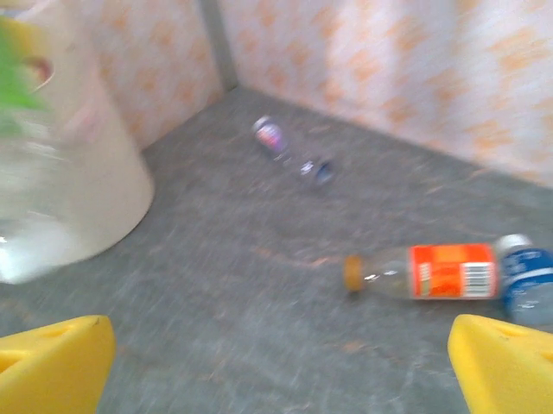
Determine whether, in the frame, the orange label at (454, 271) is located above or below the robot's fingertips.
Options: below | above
above
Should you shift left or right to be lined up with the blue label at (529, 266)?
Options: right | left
right
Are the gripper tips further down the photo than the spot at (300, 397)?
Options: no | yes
no
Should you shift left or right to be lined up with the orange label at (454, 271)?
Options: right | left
right
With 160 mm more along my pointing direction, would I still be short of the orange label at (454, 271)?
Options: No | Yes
Yes
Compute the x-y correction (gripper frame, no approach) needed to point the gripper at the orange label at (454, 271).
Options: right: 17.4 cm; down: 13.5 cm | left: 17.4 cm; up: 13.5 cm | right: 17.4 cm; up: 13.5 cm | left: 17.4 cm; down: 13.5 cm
right: 17.4 cm; down: 13.5 cm
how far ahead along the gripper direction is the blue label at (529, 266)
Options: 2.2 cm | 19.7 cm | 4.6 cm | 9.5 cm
19.7 cm
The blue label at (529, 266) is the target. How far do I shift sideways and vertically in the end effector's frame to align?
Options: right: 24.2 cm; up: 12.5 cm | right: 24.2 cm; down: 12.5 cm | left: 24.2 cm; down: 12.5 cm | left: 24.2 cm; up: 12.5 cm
right: 24.2 cm; down: 12.5 cm
